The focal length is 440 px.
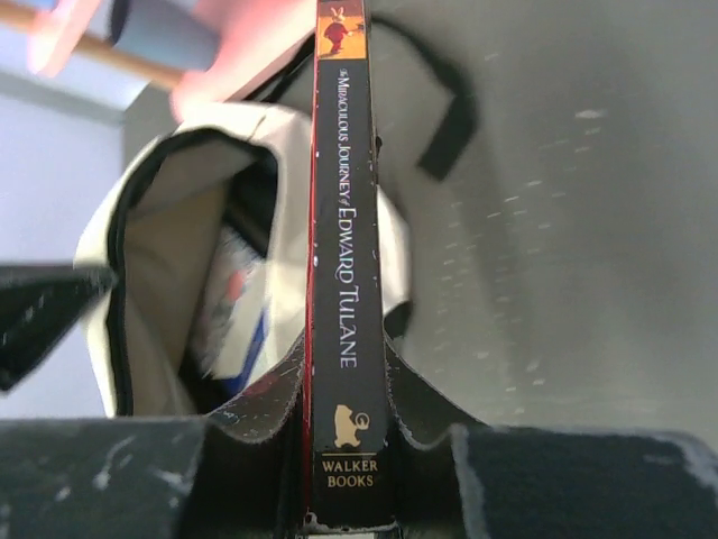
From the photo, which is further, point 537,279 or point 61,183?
point 61,183

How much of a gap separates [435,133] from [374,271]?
271mm

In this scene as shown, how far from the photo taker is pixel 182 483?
0.03 metres

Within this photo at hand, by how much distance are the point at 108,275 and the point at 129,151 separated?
0.65 metres

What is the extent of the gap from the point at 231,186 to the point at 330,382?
1.274ft

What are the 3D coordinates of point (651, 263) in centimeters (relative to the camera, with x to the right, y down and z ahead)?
(15.7, -0.5, 23.3)

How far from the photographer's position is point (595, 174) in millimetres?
256

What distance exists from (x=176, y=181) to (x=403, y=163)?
0.19 meters

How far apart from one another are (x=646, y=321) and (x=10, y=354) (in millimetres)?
349

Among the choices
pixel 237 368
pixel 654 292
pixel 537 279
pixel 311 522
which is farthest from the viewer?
pixel 237 368

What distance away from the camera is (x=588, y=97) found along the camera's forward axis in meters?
0.26

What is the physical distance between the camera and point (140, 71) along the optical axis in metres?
0.57

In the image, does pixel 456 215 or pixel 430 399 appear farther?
pixel 456 215

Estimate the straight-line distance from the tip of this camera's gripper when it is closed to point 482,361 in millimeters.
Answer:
175

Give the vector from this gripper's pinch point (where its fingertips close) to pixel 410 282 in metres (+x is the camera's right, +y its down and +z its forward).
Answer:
(0.044, -0.013, 0.194)

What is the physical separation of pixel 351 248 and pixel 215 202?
370 millimetres

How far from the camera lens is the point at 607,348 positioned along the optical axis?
0.802 feet

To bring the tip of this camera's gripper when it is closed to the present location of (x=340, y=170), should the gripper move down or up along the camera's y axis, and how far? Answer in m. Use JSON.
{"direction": "up", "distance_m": 0.045}

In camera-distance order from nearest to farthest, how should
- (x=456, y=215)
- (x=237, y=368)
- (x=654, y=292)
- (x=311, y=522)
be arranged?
(x=311, y=522), (x=654, y=292), (x=456, y=215), (x=237, y=368)

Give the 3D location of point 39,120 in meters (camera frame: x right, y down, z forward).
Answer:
(-0.580, -0.277, 0.789)

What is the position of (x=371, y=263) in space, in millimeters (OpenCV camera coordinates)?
(3, -2, 94)

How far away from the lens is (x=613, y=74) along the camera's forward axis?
253 millimetres

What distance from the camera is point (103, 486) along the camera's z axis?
0.03 metres

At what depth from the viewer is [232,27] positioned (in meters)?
0.52

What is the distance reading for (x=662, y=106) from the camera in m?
0.23

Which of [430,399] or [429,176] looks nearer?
[430,399]

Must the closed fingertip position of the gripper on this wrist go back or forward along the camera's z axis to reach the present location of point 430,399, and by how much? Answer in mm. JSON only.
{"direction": "back", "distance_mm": 64}
